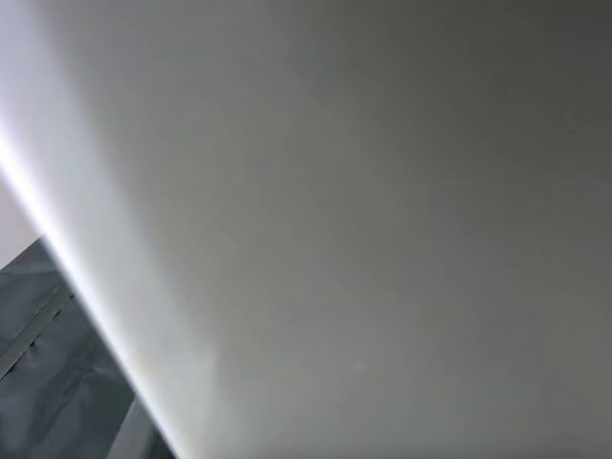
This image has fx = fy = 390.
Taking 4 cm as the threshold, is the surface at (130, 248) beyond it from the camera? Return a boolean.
true

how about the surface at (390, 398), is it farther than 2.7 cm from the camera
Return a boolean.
true

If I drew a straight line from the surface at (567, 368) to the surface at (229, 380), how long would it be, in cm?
5.7 cm

